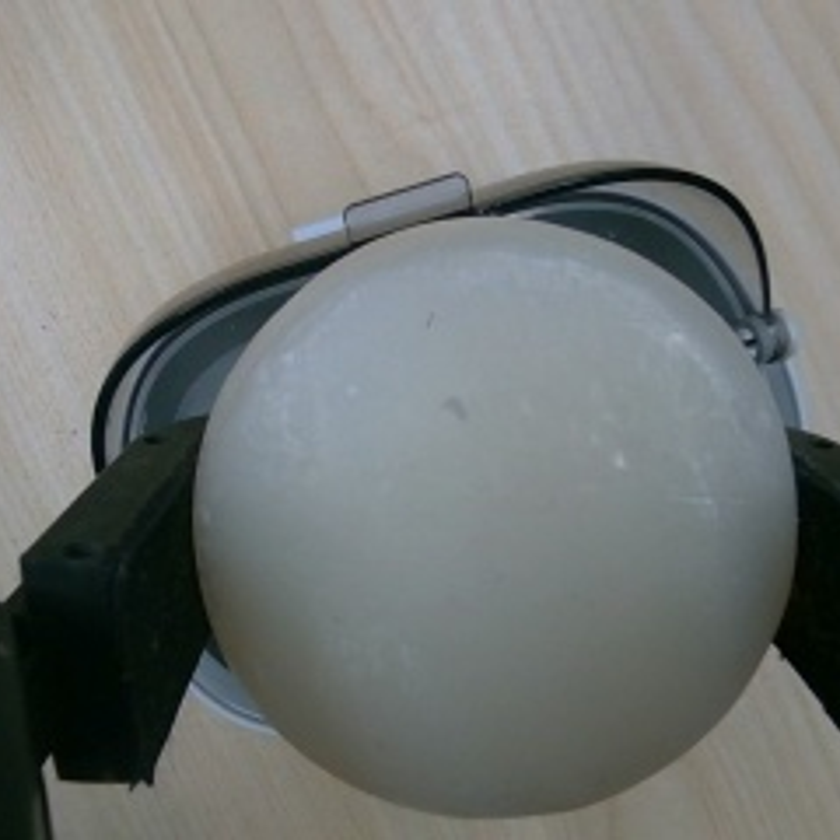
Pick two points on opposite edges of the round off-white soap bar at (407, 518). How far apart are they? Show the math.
Physical size ≈ 6.2 cm
Opposite edges: (197, 518), (792, 518)
Size in the image = 792 − 197 = 595 px
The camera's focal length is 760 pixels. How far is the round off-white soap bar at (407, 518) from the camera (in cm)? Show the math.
Distance from the camera = focal length × physical size / size in the image = 760 × 6.2 / 595 = 7.9 cm
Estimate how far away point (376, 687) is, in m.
0.076
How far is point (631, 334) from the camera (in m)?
0.074
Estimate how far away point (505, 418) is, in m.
0.073
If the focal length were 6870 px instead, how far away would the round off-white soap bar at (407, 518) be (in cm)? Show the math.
Distance from the camera = focal length × physical size / size in the image = 6870 × 6.2 / 595 = 71.6 cm
